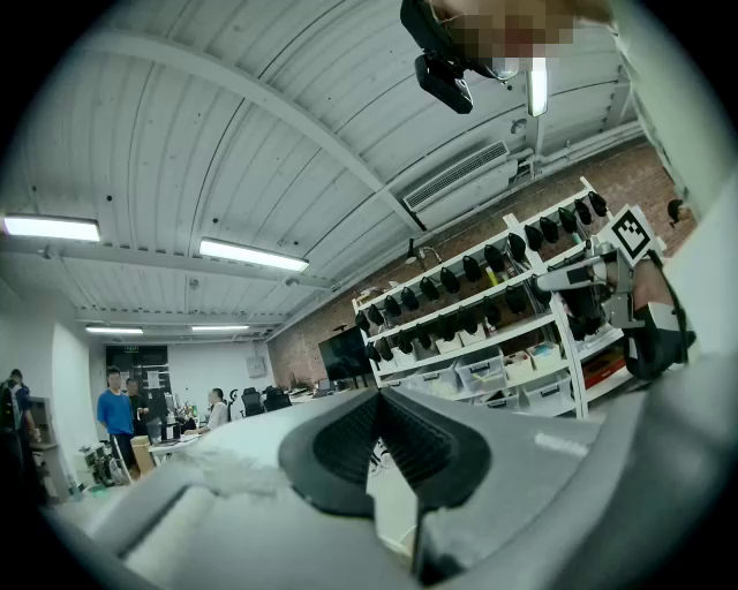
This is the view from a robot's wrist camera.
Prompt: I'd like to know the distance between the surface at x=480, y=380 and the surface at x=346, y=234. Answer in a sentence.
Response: The direct distance between the surface at x=480, y=380 and the surface at x=346, y=234 works out to 7.5 feet.

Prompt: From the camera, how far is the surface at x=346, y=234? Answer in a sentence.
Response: Along the camera's viewing axis, the surface at x=346, y=234 is 7.5 feet out.

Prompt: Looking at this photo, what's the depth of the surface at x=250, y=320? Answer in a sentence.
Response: The surface at x=250, y=320 appears at a camera distance of 11.7 feet.

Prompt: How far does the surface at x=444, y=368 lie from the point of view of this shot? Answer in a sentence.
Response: From where the picture was taken, the surface at x=444, y=368 is about 6.0 feet away.

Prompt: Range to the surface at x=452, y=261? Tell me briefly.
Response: The depth of the surface at x=452, y=261 is 5.1 feet.

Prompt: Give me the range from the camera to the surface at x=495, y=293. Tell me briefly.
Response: The scene depth at the surface at x=495, y=293 is 4.5 feet.

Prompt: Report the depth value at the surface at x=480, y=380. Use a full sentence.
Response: The distance between the camera and the surface at x=480, y=380 comes out to 4.3 feet.

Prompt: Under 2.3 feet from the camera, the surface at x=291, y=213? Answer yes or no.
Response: No.

